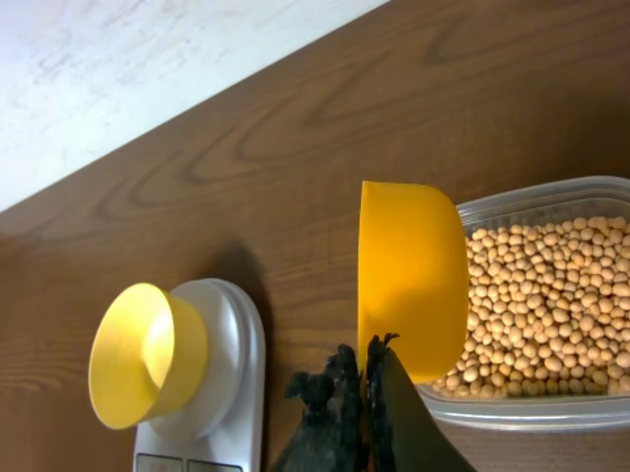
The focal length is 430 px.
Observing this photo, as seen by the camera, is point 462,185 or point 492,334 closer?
point 492,334

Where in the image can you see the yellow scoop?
[414, 283]

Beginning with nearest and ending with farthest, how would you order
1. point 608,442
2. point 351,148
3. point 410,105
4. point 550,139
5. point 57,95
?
point 608,442, point 550,139, point 410,105, point 351,148, point 57,95

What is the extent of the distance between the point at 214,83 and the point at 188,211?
0.167m

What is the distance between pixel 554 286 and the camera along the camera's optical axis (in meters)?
0.221

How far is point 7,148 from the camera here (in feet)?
2.243

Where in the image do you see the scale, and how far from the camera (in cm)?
[235, 367], 36.2 cm

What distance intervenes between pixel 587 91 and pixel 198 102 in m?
0.464

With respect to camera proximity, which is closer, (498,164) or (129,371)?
(498,164)

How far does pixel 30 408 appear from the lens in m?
0.612

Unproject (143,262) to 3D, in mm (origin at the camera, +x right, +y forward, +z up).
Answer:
(-213, 553, -34)

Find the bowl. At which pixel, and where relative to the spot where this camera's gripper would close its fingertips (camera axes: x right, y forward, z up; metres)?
[145,354], offset (-0.170, 0.330, -0.080)

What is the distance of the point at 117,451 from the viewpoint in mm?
476

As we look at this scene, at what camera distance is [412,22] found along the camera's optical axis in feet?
1.341

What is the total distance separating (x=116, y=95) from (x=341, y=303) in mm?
424

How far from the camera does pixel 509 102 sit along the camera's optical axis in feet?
1.057

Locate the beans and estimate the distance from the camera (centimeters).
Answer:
(565, 302), 21.5 centimeters

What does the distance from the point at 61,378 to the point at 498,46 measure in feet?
2.126

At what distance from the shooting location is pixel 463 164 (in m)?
0.330

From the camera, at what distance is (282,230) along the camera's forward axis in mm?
427

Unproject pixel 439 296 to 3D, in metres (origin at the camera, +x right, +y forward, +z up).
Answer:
(0.034, 0.112, -0.016)
